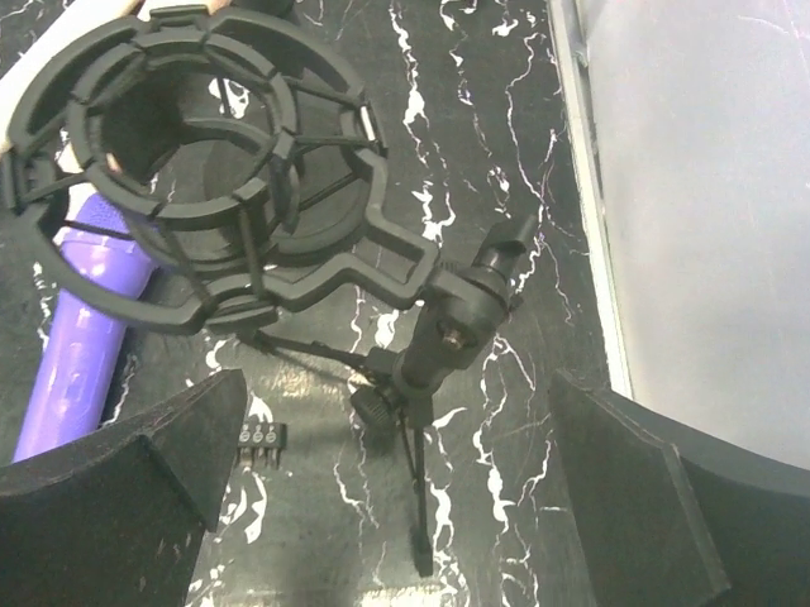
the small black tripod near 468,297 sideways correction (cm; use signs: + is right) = 1.8
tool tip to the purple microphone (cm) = 21.0
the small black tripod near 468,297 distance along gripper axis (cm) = 0.7
